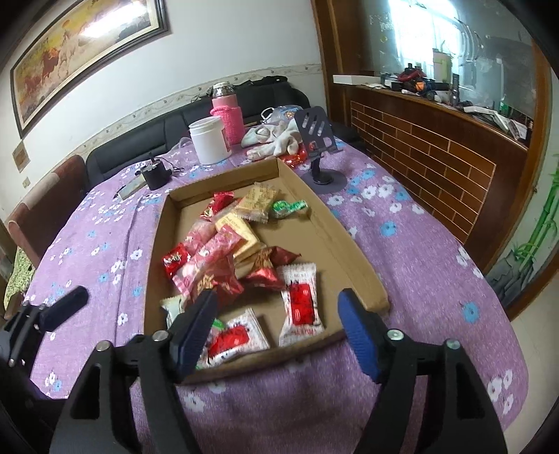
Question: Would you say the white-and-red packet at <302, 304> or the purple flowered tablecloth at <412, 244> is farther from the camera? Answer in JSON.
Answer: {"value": "purple flowered tablecloth"}

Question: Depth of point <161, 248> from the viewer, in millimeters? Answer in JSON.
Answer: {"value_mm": 256}

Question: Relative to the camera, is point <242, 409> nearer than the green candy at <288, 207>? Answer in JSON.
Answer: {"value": true}

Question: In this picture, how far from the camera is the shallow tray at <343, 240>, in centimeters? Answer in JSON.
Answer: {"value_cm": 20.8}

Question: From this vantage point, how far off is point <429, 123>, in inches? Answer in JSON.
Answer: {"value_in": 23.5}

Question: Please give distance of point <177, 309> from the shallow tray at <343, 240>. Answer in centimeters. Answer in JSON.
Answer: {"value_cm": 17.9}

